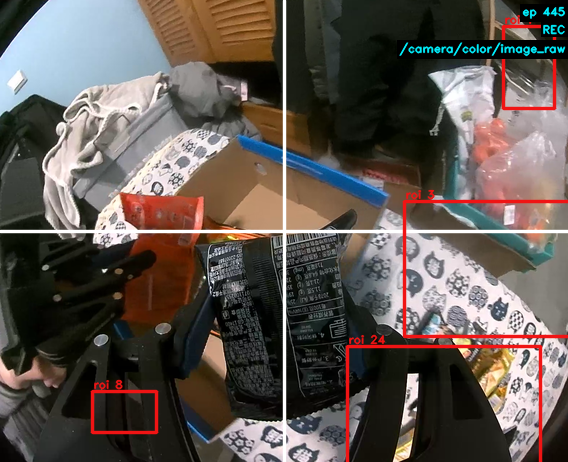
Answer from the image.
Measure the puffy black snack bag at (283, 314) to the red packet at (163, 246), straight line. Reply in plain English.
The vector from the puffy black snack bag at (283, 314) to the red packet at (163, 246) has a length of 17.4 cm.
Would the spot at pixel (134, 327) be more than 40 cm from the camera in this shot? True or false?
False
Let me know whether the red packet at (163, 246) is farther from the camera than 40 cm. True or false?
False
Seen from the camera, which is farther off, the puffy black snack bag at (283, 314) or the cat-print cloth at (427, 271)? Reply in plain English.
Of the puffy black snack bag at (283, 314) and the cat-print cloth at (427, 271), the one farther from the camera is the cat-print cloth.
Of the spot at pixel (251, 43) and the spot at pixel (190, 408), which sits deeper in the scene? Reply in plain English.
Between the spot at pixel (190, 408) and the spot at pixel (251, 43), the one that lies farther from the camera is the spot at pixel (251, 43).
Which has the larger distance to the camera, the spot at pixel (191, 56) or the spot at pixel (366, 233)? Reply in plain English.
Ranking the spot at pixel (191, 56) and the spot at pixel (366, 233) by depth, the farther comes out as the spot at pixel (191, 56).
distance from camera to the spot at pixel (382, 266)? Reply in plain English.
The spot at pixel (382, 266) lies at roughly 28.2 cm from the camera.
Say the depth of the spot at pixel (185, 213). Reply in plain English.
The photo places the spot at pixel (185, 213) at a depth of 22.6 cm.
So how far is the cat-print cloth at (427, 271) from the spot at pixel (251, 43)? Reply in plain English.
Straight-line distance, the cat-print cloth at (427, 271) to the spot at pixel (251, 43): 74.7 cm.
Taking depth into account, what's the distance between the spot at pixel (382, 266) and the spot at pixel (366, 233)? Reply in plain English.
The straight-line distance between the spot at pixel (382, 266) and the spot at pixel (366, 233) is 5.0 cm.
